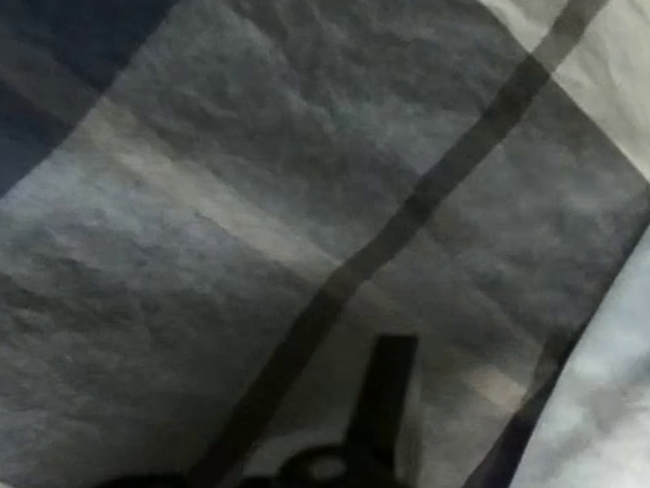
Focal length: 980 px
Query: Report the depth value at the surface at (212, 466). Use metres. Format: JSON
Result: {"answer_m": 0.257}
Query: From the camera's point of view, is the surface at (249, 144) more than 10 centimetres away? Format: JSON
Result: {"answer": true}
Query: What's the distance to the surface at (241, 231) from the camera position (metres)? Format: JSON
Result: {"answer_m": 0.239}
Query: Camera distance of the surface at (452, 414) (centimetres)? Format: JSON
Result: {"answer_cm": 28.7}
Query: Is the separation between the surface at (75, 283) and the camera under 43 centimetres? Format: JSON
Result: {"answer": true}
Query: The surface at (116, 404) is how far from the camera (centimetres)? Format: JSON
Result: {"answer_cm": 24.1}
